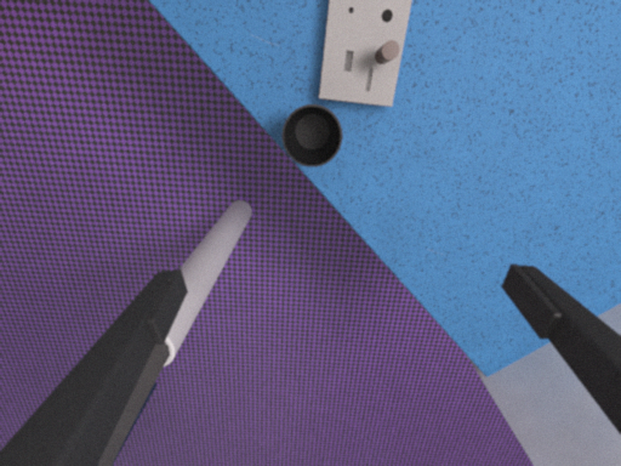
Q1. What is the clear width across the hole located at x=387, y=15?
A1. 13 mm.

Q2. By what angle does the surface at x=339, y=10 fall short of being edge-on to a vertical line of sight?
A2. 90 degrees.

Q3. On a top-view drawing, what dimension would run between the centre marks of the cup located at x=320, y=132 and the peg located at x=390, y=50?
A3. 121 mm.

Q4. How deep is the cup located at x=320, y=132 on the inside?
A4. 65 mm.

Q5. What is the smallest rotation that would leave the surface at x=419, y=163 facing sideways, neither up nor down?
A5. 90 degrees.

